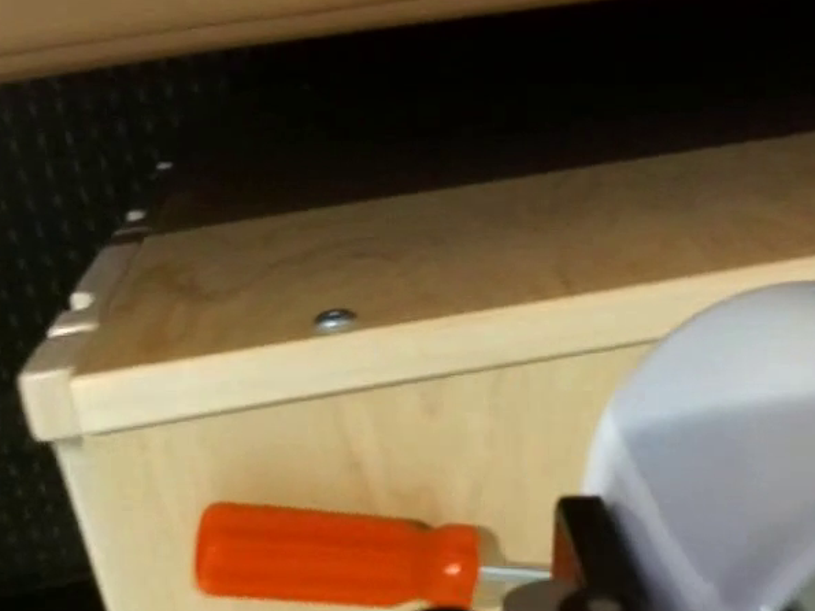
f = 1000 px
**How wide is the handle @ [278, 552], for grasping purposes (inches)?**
1.1in

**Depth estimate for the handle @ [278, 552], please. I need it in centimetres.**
29.9cm

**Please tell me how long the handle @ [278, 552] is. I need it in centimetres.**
8.7cm

